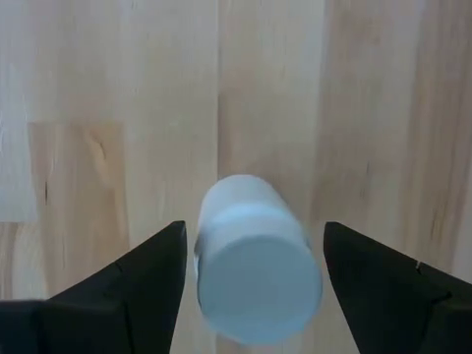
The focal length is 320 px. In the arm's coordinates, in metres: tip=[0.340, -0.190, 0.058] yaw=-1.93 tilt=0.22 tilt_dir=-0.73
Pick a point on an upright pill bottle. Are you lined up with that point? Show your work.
Upright pill bottle: pixel (257, 258)
Where the gripper would land: (257, 235)
Offset right in the image ≈ -0.003 m
Offset up in the image ≈ 0.000 m
Image right, in the arm's axes = (cos(yaw), sin(yaw)) = (cos(-1.93), sin(-1.93)) = (-0.352, -0.936)
Image up, in the arm's axes = (-sin(yaw), cos(yaw)) = (0.936, -0.352)
Move = offset right × image right + offset up × image up = -0.003 × (-0.352, -0.936) + 0.000 × (0.936, -0.352) = (0.001, 0.003) m
Target = tip + move = (0.340, -0.190) + (0.001, 0.003) = (0.341, -0.187) m
Length of the move = √(0.001² + 0.003²) = 0.003 m
Lined up (within 0.02 m)? 0.003 < 0.02, so yes
